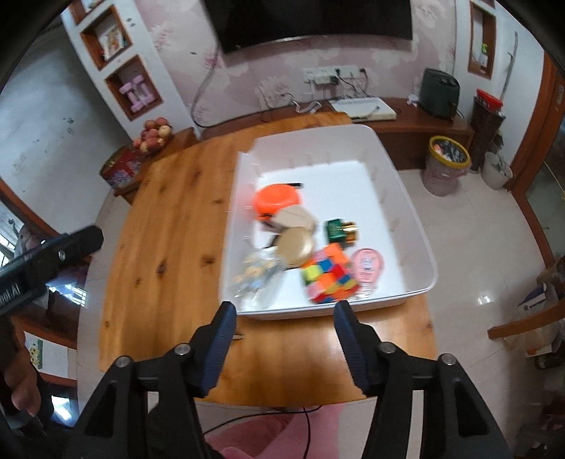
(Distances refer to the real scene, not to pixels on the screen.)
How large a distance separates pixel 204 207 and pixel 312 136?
0.261m

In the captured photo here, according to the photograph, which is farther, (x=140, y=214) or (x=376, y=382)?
(x=140, y=214)

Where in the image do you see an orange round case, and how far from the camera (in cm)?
(278,199), 33.8 cm

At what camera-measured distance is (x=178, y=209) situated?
45.3 cm

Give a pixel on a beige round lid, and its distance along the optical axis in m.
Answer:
(294, 245), 0.264 m

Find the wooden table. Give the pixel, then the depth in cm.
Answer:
(166,254), 39.7 cm

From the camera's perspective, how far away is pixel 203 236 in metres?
0.395

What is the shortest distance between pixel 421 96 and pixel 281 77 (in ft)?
2.878

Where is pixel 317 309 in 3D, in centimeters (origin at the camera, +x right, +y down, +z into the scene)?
(3.3, 6.2, 21.8)

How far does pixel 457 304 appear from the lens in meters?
0.780

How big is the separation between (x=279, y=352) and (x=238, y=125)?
4.228 ft

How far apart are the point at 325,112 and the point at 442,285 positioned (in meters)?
1.095

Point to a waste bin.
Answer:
(446,165)

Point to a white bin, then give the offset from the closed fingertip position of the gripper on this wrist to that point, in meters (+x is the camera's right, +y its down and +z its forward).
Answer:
[405,198], offset (0.157, -0.105, 0.122)

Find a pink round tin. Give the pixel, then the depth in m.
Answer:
(368, 262), 0.289 m

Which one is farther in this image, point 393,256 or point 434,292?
point 434,292

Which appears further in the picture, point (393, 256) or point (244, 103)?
point (244, 103)

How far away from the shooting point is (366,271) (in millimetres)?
283

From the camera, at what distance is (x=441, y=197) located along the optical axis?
1.056 meters

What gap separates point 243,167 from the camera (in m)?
0.361

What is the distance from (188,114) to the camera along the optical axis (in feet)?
3.393

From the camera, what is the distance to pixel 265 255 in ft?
0.948

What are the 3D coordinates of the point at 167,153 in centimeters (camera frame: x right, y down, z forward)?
(-64.1, -52.3, 97.4)
